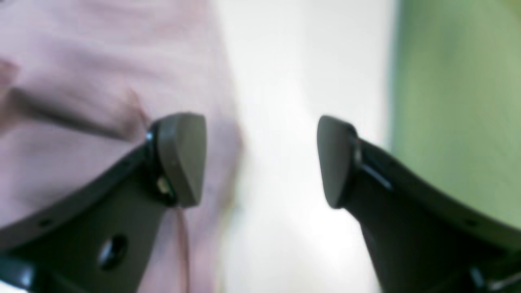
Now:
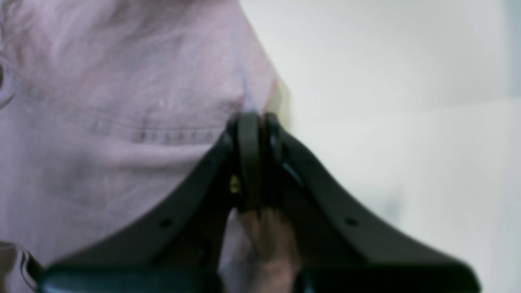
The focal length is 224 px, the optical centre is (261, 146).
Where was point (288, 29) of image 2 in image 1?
out of view
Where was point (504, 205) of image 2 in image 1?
[315, 33]
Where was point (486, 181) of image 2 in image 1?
[308, 24]
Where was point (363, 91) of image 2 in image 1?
out of view
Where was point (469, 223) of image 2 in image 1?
[302, 40]
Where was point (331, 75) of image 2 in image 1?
out of view
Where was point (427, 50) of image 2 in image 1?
out of view
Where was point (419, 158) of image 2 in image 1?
[280, 14]
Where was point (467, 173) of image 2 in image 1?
[300, 21]
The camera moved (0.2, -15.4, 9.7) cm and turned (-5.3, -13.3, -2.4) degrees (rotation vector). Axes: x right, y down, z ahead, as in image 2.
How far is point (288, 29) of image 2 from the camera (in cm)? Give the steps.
Match in image 1: out of view, so can't triangulate
Depth by eye ~ 11.3 cm
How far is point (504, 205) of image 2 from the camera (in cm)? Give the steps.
Match in image 1: (315, 33)
Lens distortion: too large to triangulate
Depth by eye ~ 9.5 cm
